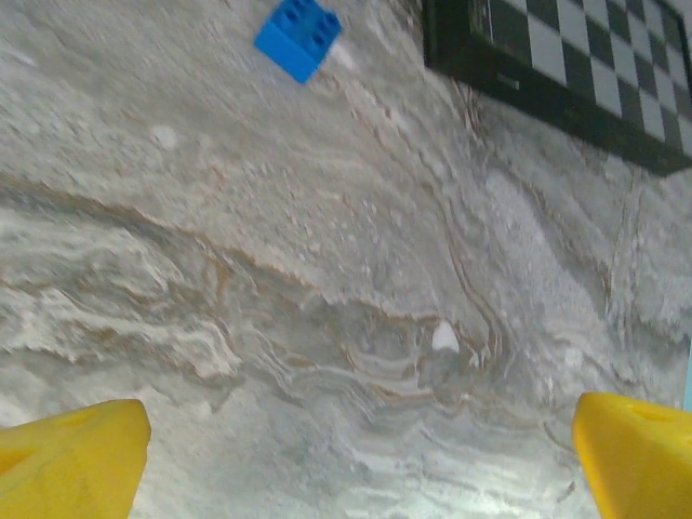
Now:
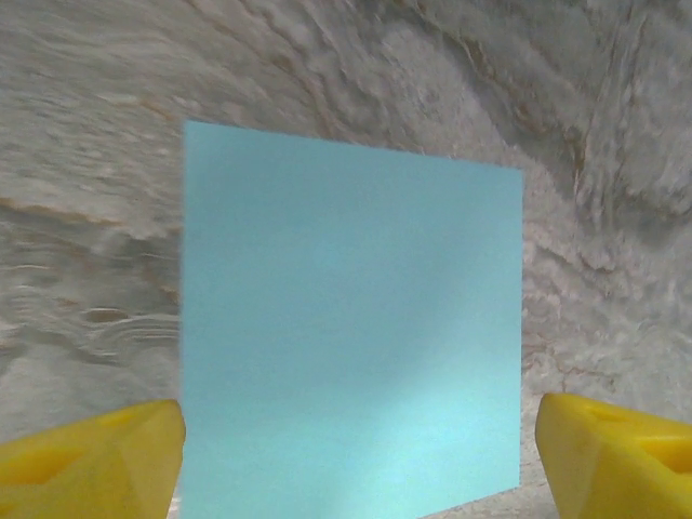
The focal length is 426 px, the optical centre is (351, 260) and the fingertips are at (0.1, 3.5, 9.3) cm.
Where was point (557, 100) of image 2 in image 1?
[592, 240]
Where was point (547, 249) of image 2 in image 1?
[590, 357]
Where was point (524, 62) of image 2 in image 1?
[571, 211]
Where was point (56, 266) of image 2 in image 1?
[274, 315]
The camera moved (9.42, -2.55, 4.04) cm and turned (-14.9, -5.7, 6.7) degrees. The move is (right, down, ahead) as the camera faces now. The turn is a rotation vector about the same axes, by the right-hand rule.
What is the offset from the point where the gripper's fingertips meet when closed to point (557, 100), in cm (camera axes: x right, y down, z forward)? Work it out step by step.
Same point in image 1: (592, 240)
Lens distortion: small
Corrected for the turn = (592, 240) rotated by (14.9, 5.7, -6.7) degrees = (657, 85)
Disparity in x = 657 - 557 = 100 px
Pixels from centre = 657 - 351 = 306 px
Depth = (focal length * move right - pixels from centre * move ahead) / disparity = (426 * 9.42 - 306 * 4.04) / 100 = (4012.92 - 1236.24) / 100 = 2776.68 / 100 = 27.8 cm
Right of the camera ≈ 13.6 cm
Down from the camera ≈ -10.5 cm
From the fingertips = (right, down, depth) - fingertips = (13.6, -10.5, 27.8) - (0.1, 3.5, 9.3) = (13.5, -14.0, 18.5) cm
Would the fingertips close on that exact spot? no
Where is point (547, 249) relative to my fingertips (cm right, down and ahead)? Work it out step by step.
Same point in image 1: (590, 357)
Lens distortion: small
Corrected for the turn = (590, 357) rotated by (14.9, 5.7, -6.7) degrees = (648, 215)
Disparity in x = 648 - 547 = 101 px
Pixels from centre = 648 - 351 = 297 px
Depth = (focal length * move right - pixels from centre * move ahead) / disparity = (426 * 9.42 - 297 * 4.04) / 101 = (4012.92 - 1199.88) / 101 = 2813.04 / 101 = 27.9 cm
Right of the camera = (x - centre x) * depth / focal length = (547 - 351) * 27.9 / 426 = 12.8 cm
Down from the camera = (y - centre y) * depth / focal length = (249 - 260) * 27.9 / 426 = -0.7 cm
From the fingertips = (right, down, depth) - fingertips = (12.8, -0.7, 27.9) - (0.1, 3.5, 9.3) = (12.7, -4.2, 18.6) cm
Would the fingertips close on that exact spot? no
